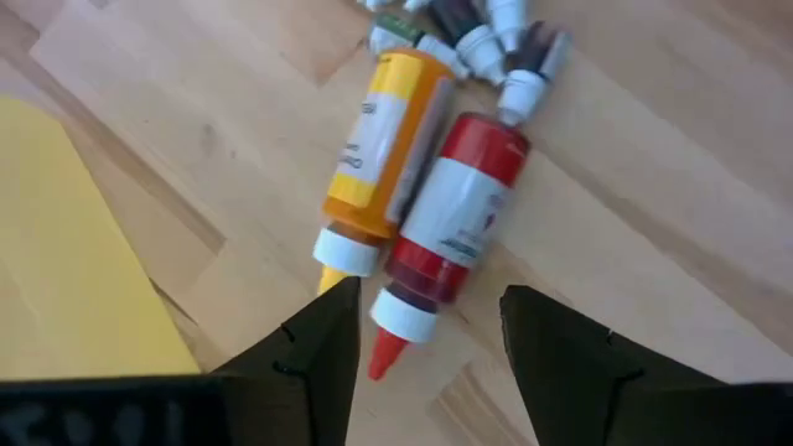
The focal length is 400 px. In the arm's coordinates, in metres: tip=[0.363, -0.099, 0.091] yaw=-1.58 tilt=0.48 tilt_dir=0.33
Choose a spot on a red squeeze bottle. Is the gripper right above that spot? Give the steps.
Red squeeze bottle: at (452, 216)
Spot straight below the gripper: (448, 287)
Offset right in the image ≈ 0.002 m
Offset up in the image ≈ 0.028 m
Image right, in the arm's axes = (cos(yaw), sin(yaw)) = (cos(-1.58), sin(-1.58)) = (-0.009, -1.000)
Image up, in the arm's axes = (-sin(yaw), cos(yaw)) = (1.000, -0.009)
Move = offset right × image right + offset up × image up = 0.002 × (-0.009, -1.000) + 0.028 × (1.000, -0.009) = (0.028, -0.002) m
New position = tip + move = (0.363, -0.099) + (0.028, -0.002) = (0.391, -0.101) m
Length of the move = √(0.028² + (-0.002)²) = 0.028 m
Lined up (within 0.02 m)? 0.028 ≥ 0.02, so no
